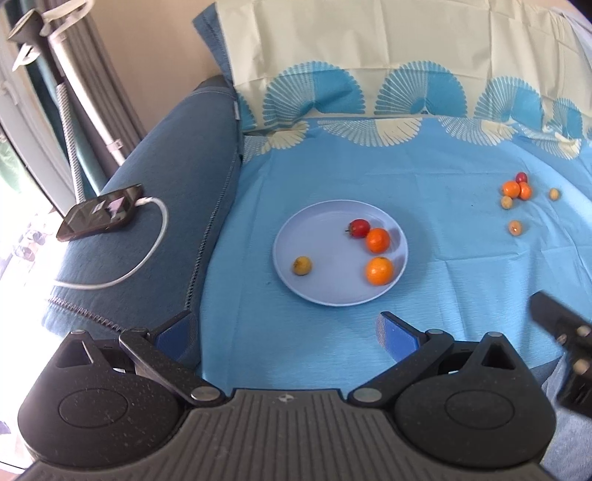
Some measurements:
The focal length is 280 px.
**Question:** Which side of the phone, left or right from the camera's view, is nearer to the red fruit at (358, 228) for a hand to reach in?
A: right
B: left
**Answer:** A

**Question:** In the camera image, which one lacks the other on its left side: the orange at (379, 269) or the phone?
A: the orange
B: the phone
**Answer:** B

